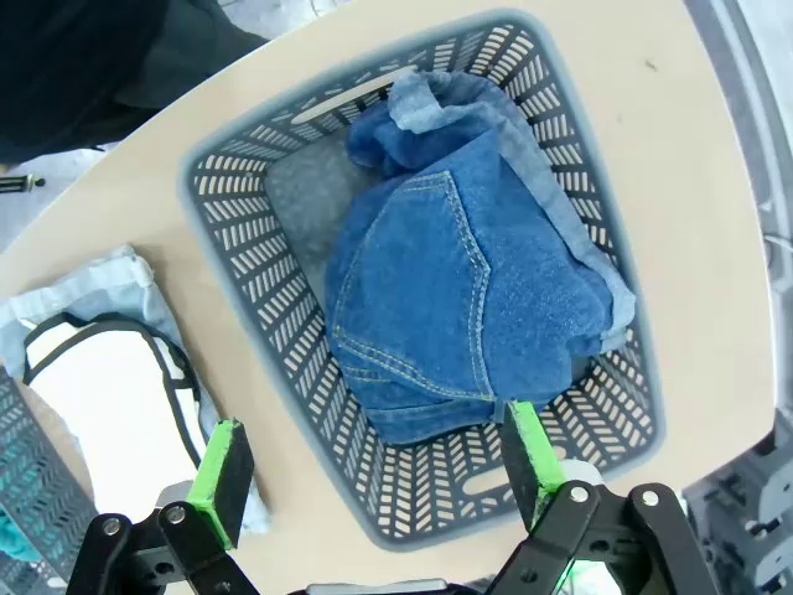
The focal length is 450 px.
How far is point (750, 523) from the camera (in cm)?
133.0
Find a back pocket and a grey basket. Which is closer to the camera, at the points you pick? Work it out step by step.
Back pocket: at (414, 288), depth ≈ 26.6 cm
Grey basket: at (405, 495), depth ≈ 34.8 cm
Depths: 26.6 < 34.8
Closer to the camera: back pocket
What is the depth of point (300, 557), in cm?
46.7
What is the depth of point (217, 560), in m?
0.08
